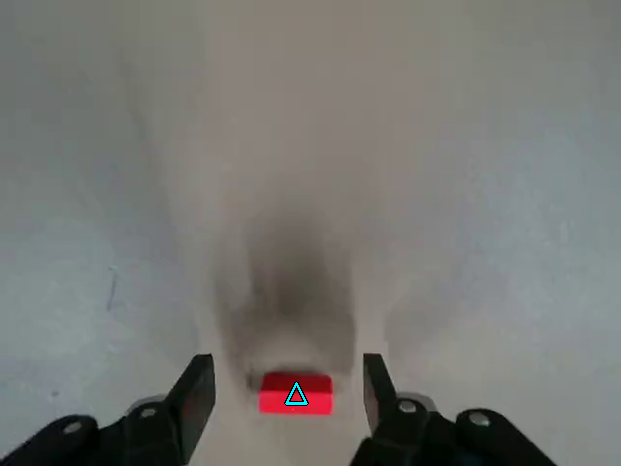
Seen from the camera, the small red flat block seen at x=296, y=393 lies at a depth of 159 mm.
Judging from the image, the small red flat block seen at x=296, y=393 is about 32 mm long.
